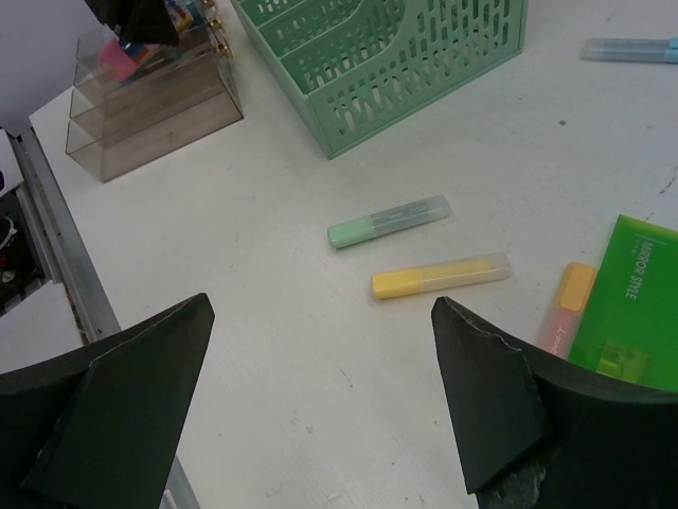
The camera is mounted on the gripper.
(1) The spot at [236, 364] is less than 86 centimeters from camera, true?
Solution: Yes
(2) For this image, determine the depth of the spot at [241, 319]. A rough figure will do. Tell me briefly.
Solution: 41 centimeters from the camera.
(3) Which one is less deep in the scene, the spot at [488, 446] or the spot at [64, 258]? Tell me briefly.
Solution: The spot at [488, 446], by the look of it.
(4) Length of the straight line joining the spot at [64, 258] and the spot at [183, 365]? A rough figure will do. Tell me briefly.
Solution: Approximately 52 centimeters.
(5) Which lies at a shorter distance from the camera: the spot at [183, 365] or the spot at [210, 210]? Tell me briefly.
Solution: The spot at [183, 365] is nearer the lens.
